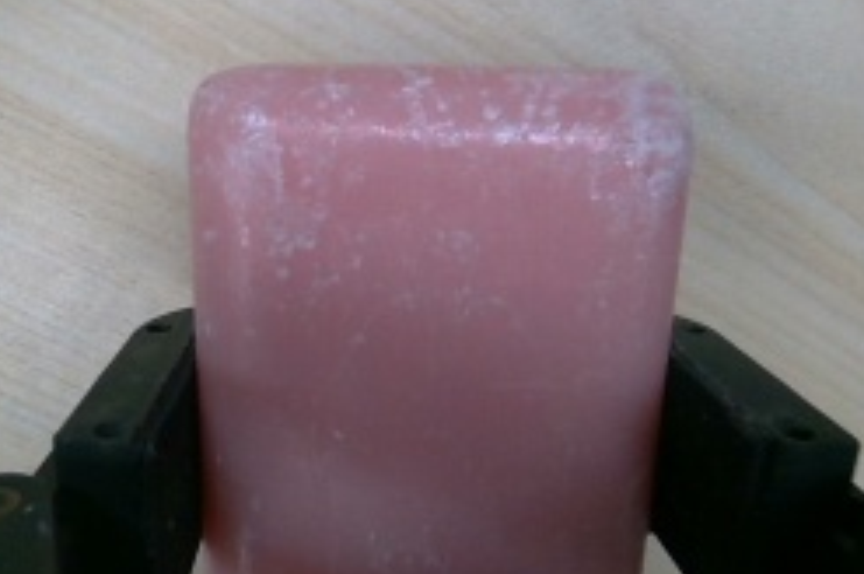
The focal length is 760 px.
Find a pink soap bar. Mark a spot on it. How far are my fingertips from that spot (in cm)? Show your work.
Where the fingertips would meet: pixel (411, 373), depth ≈ 11.2 cm
Pink soap bar: pixel (438, 204), depth ≈ 7.5 cm
Forward = object depth - fingertip depth = 7.5 - 11.2 = -3.7 cm
Right of the fingertips ≈ 0.0 cm
Down from the fingertips ≈ -1.9 cm
Straight-line distance = √(forward² + right² + down²) = √((-3.7)² + 0.0² + (-1.9)²) = 4.2 cm
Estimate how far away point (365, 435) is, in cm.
8.1
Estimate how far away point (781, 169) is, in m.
0.124
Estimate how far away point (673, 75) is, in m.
0.120
